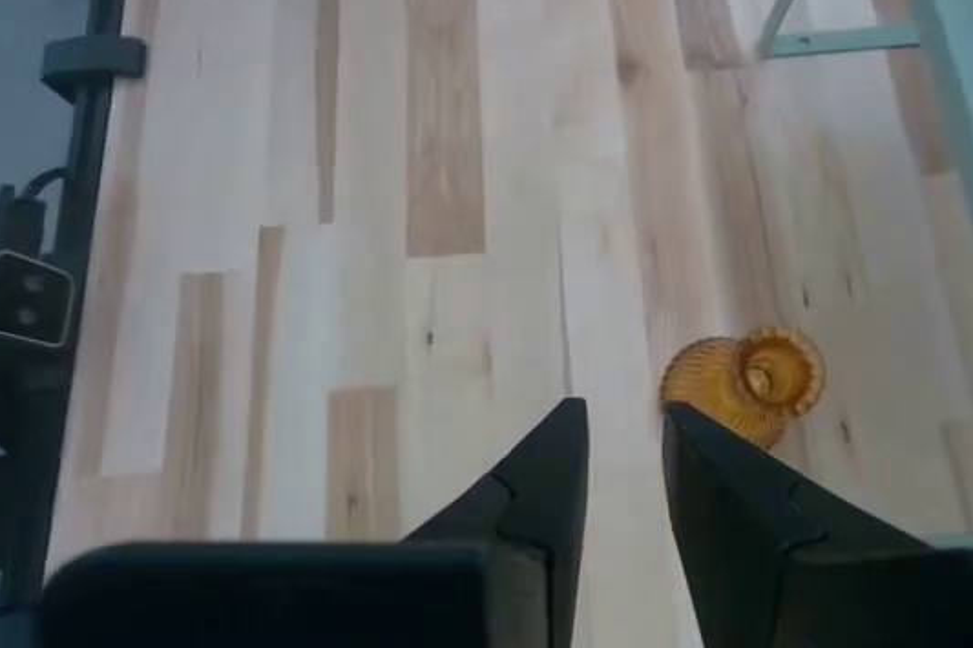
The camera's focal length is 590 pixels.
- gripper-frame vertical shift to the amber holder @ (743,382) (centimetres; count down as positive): 5.1
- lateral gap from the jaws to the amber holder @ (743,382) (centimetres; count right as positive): 5.9
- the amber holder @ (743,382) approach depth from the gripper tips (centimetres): 12.0
